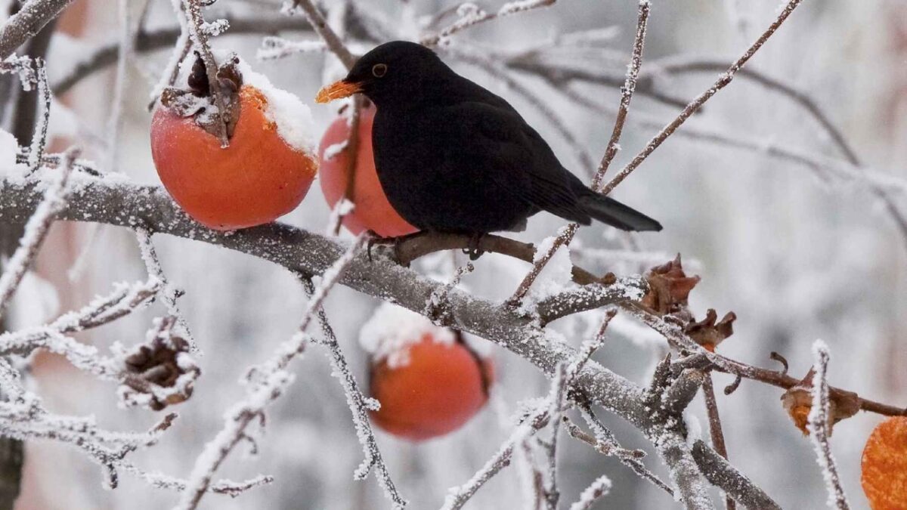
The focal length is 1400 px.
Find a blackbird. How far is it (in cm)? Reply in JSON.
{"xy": [463, 149], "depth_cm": 62.1}
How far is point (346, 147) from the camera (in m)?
0.657
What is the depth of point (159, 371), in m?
0.422
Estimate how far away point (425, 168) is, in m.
0.613
